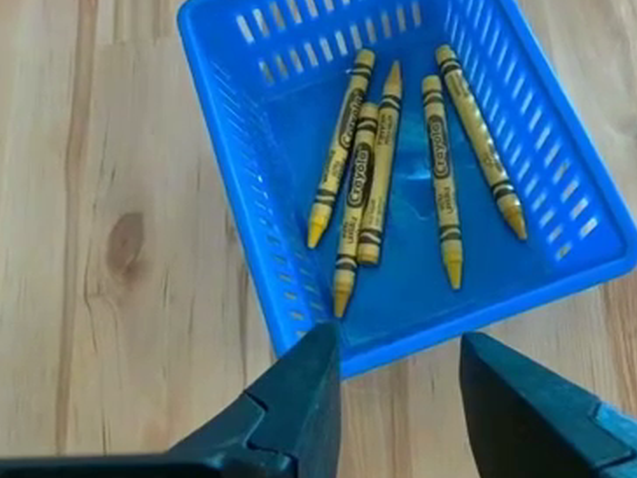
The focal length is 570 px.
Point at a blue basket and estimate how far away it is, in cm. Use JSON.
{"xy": [314, 18], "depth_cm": 23.3}
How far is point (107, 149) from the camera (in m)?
0.27
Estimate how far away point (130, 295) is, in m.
0.25
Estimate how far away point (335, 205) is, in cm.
23.9
